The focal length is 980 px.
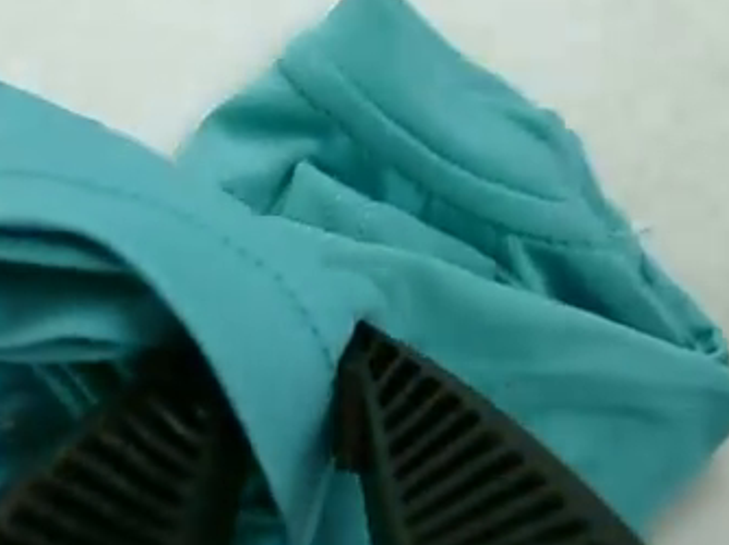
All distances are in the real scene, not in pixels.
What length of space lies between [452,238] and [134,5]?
0.351ft

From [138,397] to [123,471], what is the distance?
0.011 meters

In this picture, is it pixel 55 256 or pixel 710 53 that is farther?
pixel 710 53

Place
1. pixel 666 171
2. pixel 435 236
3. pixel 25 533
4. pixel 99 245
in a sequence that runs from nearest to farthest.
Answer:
pixel 25 533
pixel 99 245
pixel 435 236
pixel 666 171

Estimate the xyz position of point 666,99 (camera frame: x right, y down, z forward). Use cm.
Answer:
(7.0, -4.0, 22.6)

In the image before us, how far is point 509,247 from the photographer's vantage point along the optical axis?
0.187 m

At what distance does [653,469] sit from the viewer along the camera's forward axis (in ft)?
0.623

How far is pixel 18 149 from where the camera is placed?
12.3 cm

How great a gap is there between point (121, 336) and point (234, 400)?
0.020 m

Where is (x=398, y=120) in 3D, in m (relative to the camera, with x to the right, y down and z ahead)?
(0.007, -0.029, 0.188)

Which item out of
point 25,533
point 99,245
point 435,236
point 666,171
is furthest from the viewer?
point 666,171

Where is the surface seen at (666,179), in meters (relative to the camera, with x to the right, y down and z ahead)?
(0.069, -0.021, 0.224)

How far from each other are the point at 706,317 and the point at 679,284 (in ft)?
0.050

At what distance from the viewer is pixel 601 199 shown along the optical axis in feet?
0.650

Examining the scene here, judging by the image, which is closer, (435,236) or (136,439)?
(136,439)

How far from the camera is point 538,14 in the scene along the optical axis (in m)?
0.230

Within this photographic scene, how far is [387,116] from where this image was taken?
7.40 inches

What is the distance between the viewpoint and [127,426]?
105 mm

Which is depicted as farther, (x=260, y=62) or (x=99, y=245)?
(x=260, y=62)

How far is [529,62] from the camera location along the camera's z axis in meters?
0.229

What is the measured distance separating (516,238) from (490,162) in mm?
15

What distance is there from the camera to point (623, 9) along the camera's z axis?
228mm

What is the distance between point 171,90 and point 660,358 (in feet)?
0.421
